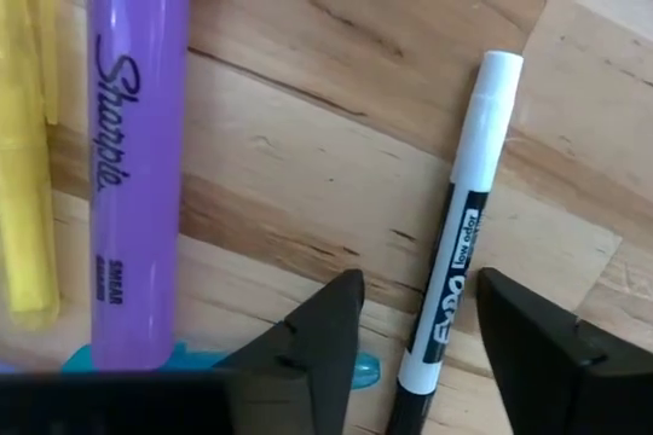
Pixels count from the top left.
To land the fingertips on the white-capped black marker near (457, 242), translate the gripper 0.01 metres right, 0.02 metres up and 0.02 metres back.
The Euclidean distance from the gripper fingertips to the purple marker near (133, 169) is 0.07 metres.
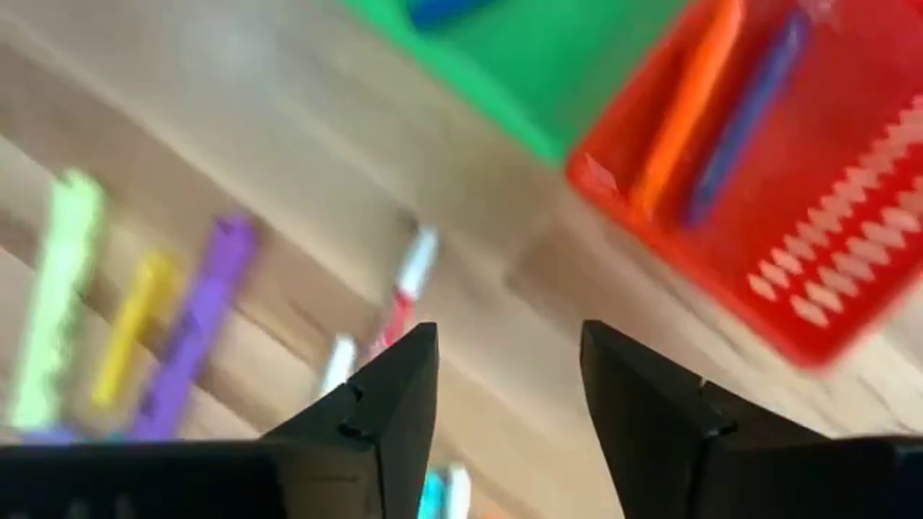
The Euclidean distance from the gripper fingertips to the markers near (189, 332) is 0.16 metres.
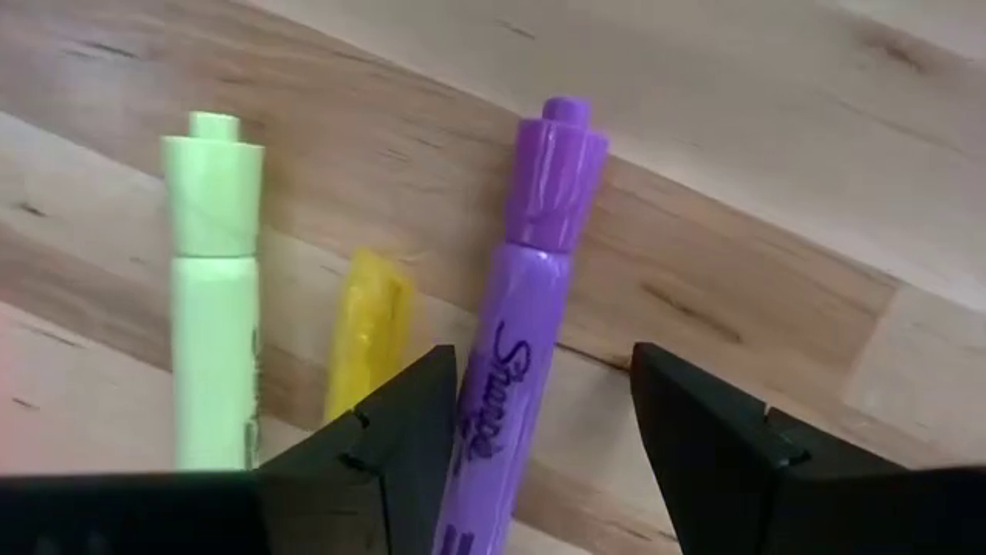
The Euclidean distance from the gripper fingertips to the light green marker near (208, 293) is 0.07 metres.
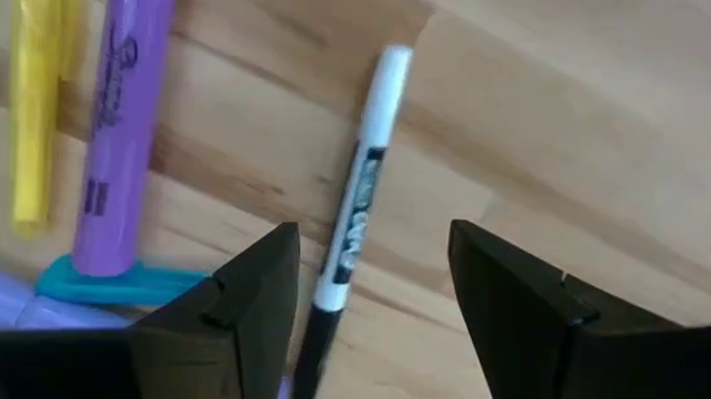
The Euclidean distance from the gripper fingertips to the black cap near (317, 346) is 0.07 metres.
